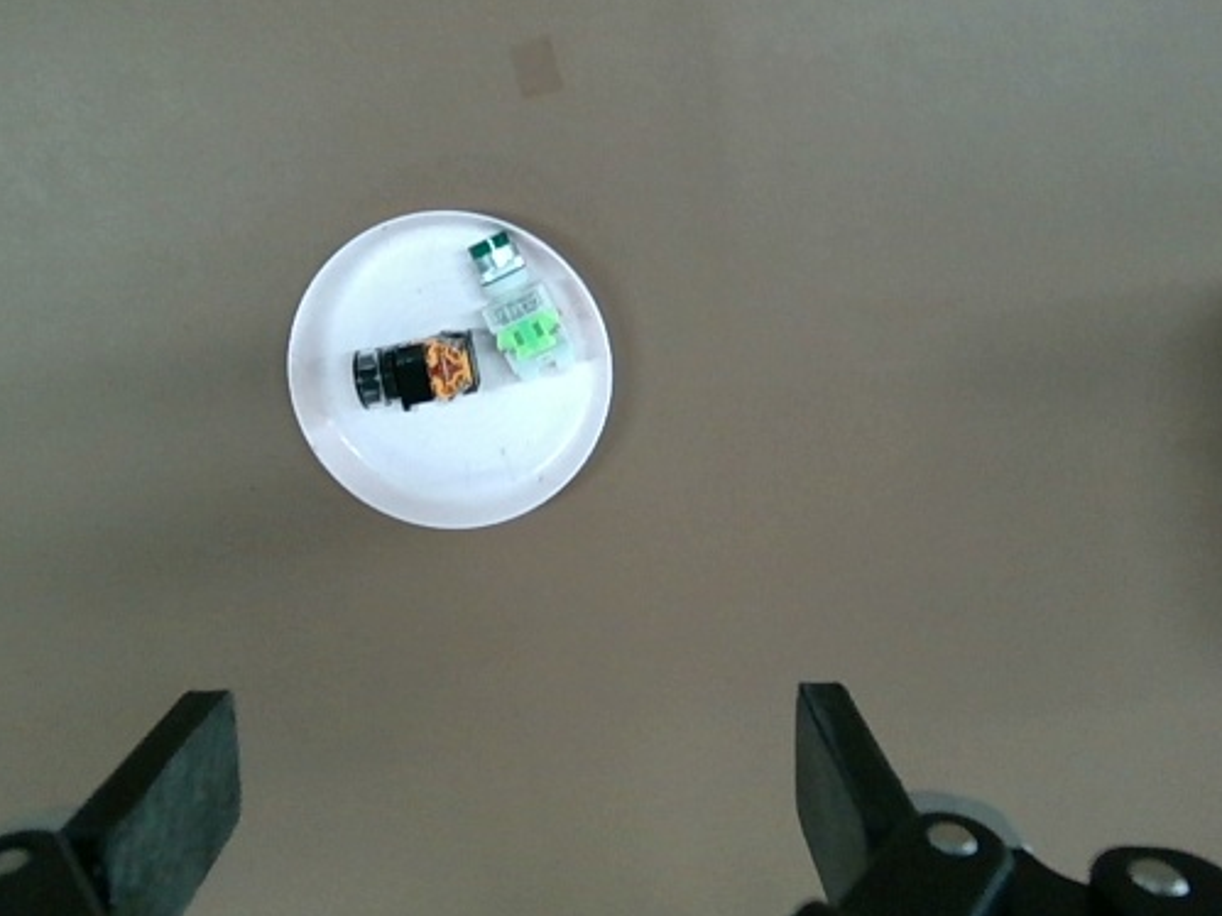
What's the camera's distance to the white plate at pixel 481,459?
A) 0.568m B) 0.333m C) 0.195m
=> A
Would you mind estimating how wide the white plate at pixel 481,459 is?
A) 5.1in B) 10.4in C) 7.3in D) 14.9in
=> C
